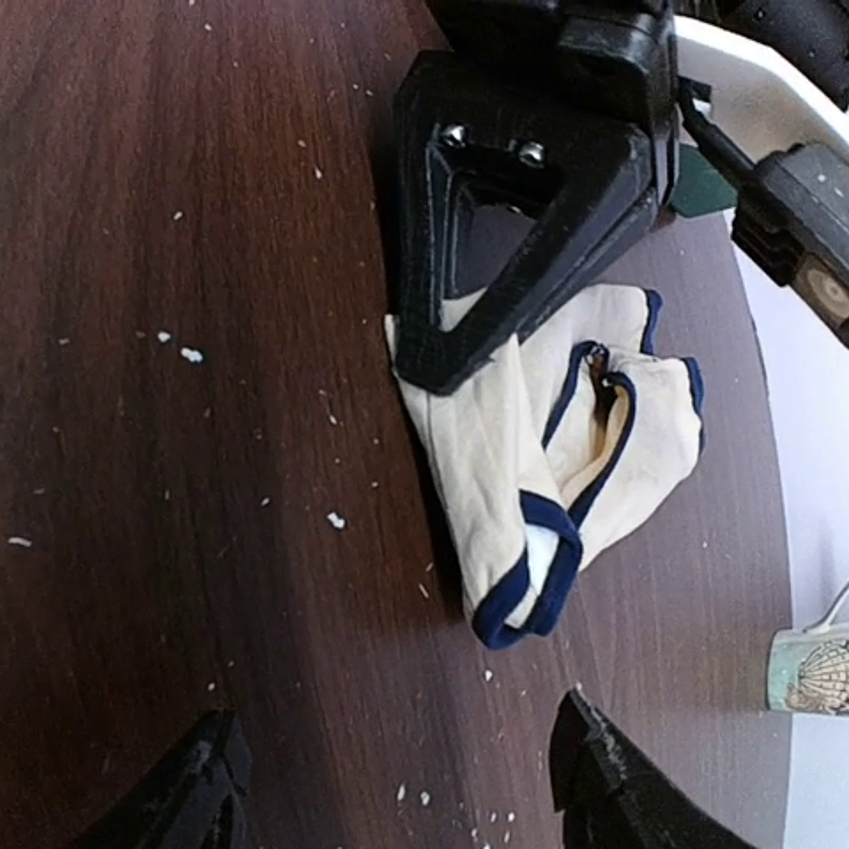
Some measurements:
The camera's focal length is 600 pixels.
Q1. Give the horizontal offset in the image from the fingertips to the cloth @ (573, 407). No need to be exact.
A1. 2 inches right

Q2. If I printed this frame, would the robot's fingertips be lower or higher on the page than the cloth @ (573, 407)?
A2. lower

